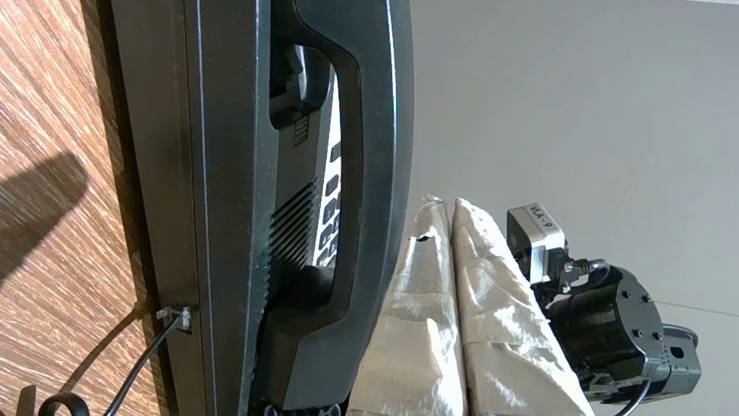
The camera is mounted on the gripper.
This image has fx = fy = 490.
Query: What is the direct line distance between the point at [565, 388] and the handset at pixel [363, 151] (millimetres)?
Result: 112 millimetres
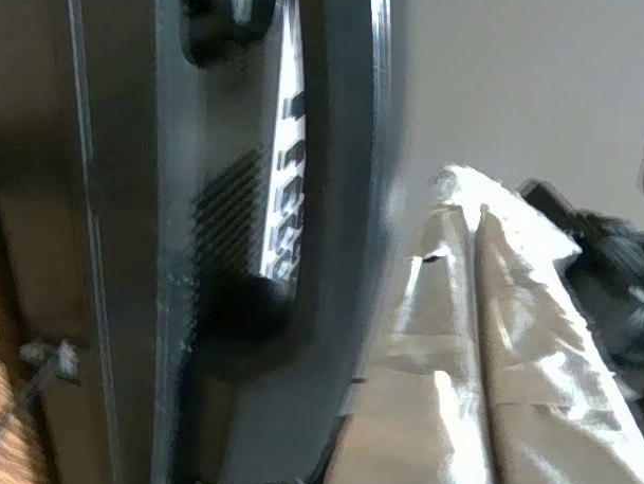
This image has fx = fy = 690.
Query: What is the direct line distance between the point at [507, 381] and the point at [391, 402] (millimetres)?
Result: 15 millimetres
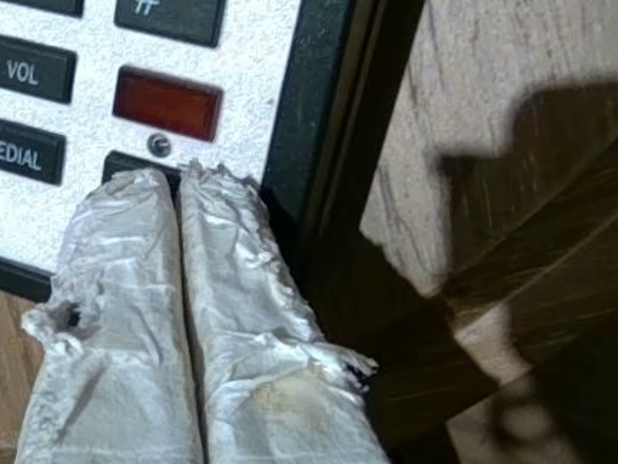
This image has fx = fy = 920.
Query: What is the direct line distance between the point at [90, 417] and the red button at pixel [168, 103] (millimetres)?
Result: 58 millimetres
